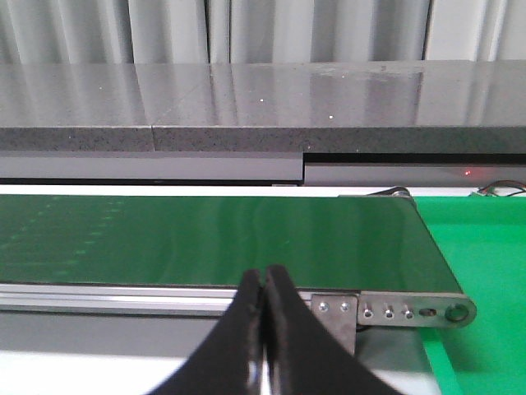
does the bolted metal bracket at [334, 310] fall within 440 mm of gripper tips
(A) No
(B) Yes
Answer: (B)
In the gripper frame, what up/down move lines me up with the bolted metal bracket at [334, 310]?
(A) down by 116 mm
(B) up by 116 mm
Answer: (A)
